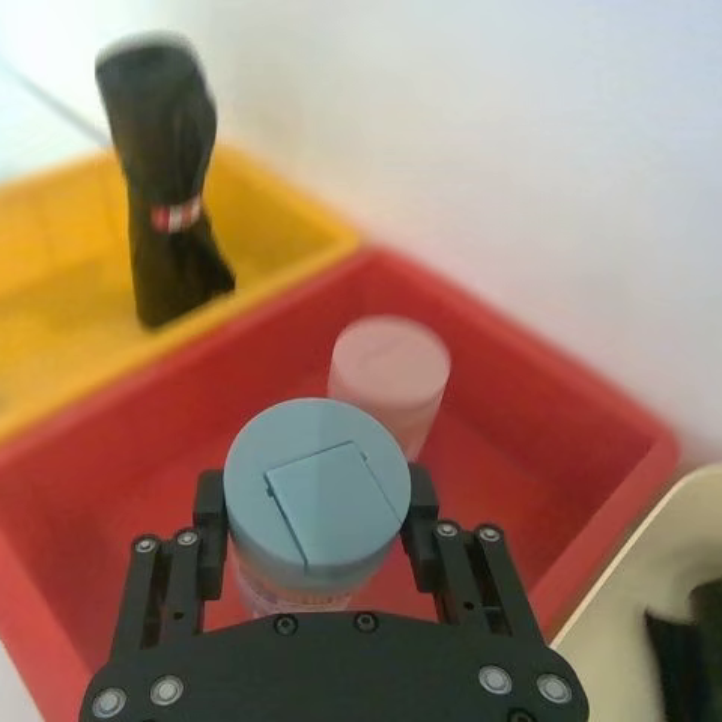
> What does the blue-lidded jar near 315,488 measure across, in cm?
4.8 cm.
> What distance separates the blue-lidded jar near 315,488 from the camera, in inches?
6.1 in.
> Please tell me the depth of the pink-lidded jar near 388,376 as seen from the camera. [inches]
9.4 in.
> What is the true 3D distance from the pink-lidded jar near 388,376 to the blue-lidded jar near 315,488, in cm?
9.5 cm.
